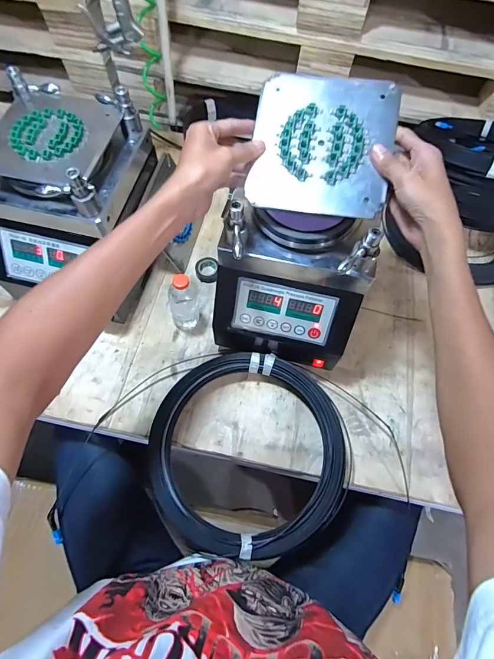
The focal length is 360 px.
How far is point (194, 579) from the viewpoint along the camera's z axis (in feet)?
1.274

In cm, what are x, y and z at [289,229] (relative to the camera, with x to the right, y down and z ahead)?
(5.9, -13.7, 49.1)

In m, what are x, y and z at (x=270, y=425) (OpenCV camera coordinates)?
(0.041, 0.169, 0.632)

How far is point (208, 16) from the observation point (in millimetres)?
776

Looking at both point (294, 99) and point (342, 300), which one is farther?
point (342, 300)

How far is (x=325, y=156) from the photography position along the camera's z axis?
44.2cm

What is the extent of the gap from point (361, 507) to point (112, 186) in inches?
26.38

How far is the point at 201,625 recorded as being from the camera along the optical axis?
28.5 centimetres

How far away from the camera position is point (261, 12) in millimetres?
761

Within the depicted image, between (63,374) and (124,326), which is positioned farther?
(124,326)

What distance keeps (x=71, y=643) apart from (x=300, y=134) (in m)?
0.532

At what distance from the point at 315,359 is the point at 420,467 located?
250mm

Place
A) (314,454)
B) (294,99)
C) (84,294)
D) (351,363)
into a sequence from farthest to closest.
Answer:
(351,363) > (314,454) > (294,99) > (84,294)

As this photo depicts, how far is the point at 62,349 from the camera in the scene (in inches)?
12.99

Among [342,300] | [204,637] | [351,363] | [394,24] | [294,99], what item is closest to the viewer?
[204,637]

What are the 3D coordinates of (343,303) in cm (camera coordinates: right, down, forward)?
(14.4, -3.9, 53.2)

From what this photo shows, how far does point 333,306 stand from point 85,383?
46.4 cm

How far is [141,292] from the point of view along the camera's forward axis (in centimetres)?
73.5

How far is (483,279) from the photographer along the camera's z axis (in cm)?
73.4

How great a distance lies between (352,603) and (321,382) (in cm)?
34.8

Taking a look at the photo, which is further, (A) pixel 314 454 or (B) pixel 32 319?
(A) pixel 314 454

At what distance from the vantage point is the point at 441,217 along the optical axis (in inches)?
14.50

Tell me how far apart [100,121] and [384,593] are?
87.2 cm
